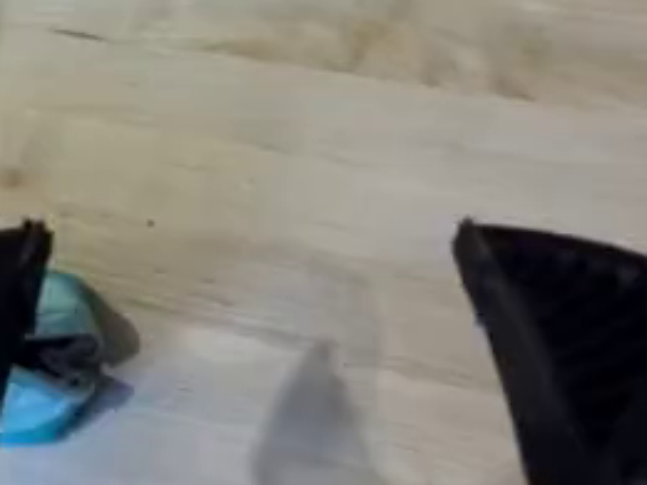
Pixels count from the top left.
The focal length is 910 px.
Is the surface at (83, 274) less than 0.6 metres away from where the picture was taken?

Yes.

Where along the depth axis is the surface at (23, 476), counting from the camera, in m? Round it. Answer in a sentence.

That's 0.42 metres.

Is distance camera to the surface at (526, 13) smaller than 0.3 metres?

No.

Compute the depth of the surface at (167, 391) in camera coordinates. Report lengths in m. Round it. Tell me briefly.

Around 0.42 metres.

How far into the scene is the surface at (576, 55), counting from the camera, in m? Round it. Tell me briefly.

About 0.44 metres from the camera.

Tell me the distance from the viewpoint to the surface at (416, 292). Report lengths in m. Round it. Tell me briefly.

Around 0.42 metres.

